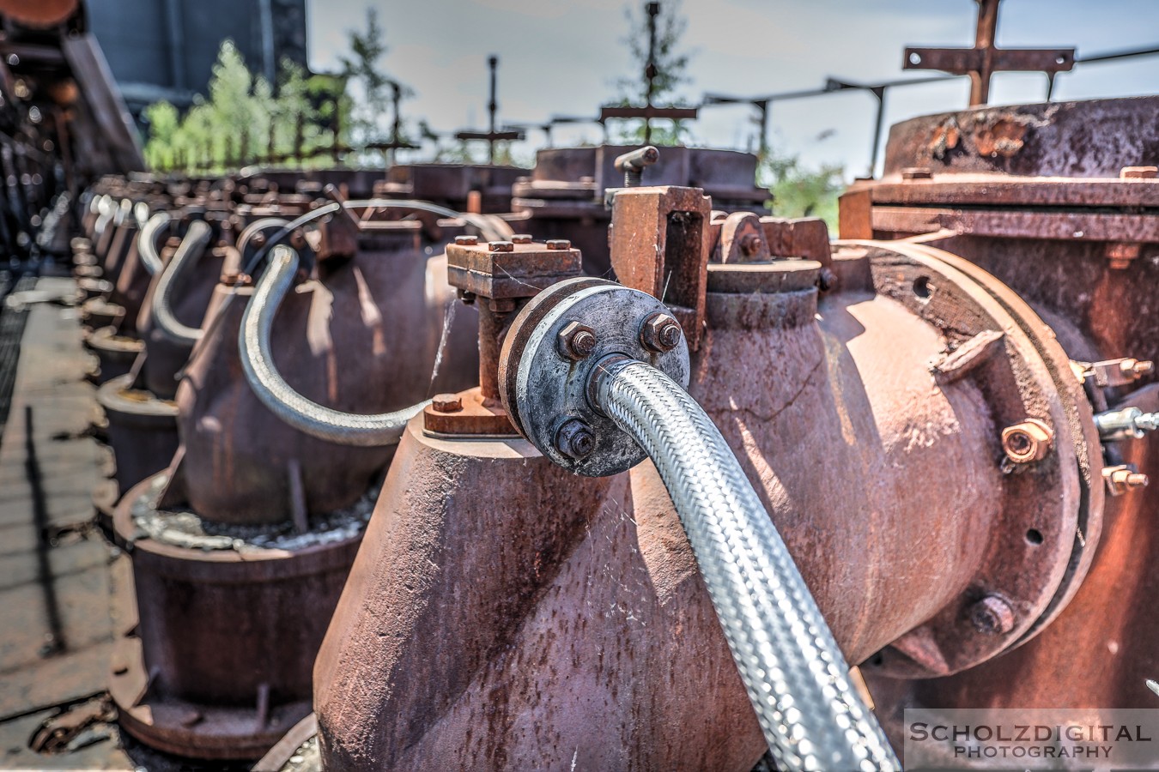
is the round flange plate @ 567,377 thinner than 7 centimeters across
no
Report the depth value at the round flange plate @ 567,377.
about 95.2 centimeters
